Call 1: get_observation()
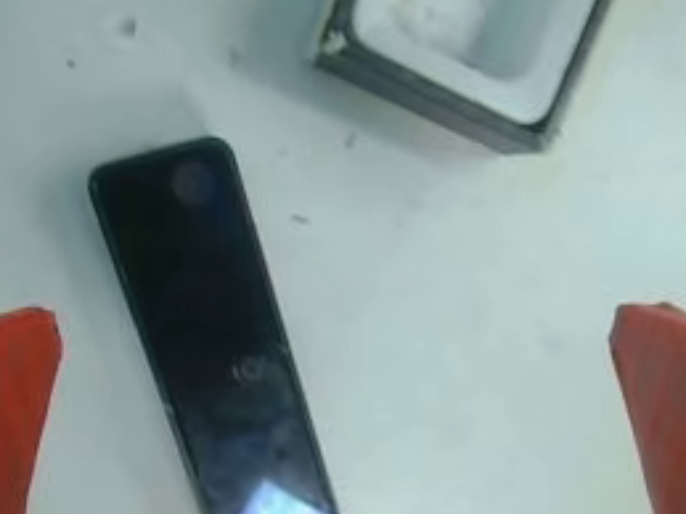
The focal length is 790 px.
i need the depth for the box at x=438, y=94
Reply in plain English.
It's 15.2 centimeters away.

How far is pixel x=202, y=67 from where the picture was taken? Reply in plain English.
I'd estimate 16.1 centimeters.

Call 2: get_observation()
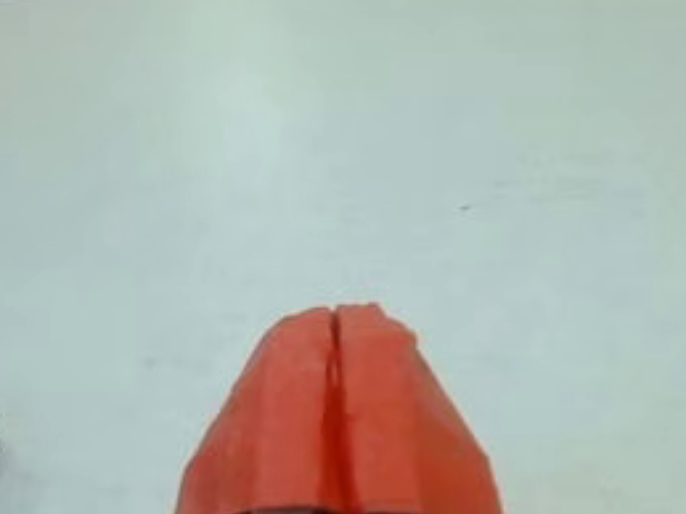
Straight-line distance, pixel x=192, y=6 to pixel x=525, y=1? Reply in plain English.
It's about 25.8 centimeters.

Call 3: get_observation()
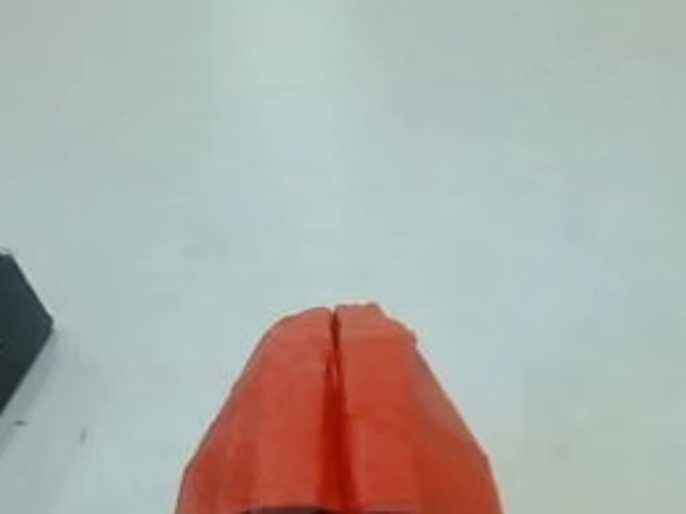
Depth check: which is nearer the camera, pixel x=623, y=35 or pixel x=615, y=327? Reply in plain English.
It looks like pixel x=615, y=327 is nearer.

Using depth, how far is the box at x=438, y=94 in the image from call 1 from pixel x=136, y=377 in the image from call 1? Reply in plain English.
Roughly 8.2 centimeters in a straight line.

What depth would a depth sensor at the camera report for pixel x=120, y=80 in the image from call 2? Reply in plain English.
The depth is 49.4 centimeters.

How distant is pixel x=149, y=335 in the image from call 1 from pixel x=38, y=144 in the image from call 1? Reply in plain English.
It comes to 4.1 centimeters.

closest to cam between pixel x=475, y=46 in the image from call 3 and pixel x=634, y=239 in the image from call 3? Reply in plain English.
Pretty sure it's pixel x=634, y=239 in the image from call 3.

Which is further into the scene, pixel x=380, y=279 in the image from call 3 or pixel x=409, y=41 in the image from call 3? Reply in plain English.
Farther: pixel x=409, y=41 in the image from call 3

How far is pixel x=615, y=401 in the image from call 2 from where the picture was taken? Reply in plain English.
Close to 19.0 centimeters.

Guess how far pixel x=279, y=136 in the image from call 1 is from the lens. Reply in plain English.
About 16.6 centimeters.

